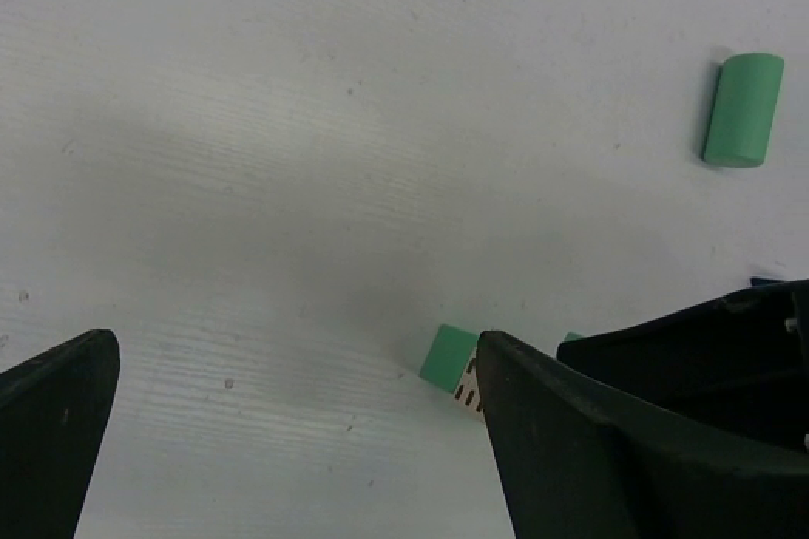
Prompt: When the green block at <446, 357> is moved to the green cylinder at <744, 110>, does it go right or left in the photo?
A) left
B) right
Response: B)

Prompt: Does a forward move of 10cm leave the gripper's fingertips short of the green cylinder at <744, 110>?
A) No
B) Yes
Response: B)

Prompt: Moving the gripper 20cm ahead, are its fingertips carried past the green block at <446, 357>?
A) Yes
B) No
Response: A)

